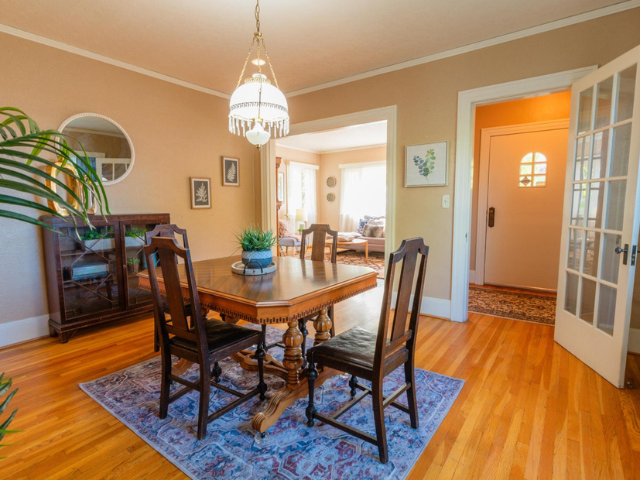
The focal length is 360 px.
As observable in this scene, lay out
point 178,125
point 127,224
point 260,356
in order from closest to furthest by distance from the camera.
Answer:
point 260,356, point 127,224, point 178,125

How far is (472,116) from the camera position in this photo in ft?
10.6

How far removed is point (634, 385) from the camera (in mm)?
2261

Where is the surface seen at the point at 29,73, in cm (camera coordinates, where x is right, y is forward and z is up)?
(-229, 282, 131)

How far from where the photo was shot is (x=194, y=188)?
13.1 feet

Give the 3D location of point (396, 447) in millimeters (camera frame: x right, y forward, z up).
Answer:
(359, 1718, -974)

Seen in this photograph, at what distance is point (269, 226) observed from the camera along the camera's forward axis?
4.66 m

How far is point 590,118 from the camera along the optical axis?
260cm

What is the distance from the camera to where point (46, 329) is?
3034 millimetres

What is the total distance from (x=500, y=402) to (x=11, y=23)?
13.8 feet

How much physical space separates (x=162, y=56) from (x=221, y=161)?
131 centimetres

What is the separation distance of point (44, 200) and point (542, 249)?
17.1 feet

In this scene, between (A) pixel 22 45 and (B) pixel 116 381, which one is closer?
(B) pixel 116 381

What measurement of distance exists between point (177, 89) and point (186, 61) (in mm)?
553

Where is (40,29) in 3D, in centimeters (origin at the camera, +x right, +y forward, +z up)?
(-213, 273, 160)

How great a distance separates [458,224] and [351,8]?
1960mm

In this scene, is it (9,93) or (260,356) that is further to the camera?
(9,93)

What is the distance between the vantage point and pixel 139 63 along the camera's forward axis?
133 inches

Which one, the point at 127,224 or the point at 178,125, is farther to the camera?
the point at 178,125

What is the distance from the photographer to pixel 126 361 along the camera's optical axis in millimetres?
2575

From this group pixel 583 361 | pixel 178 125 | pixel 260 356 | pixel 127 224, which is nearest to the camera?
pixel 260 356

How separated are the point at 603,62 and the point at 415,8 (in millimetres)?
1426

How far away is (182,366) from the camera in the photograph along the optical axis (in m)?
2.25
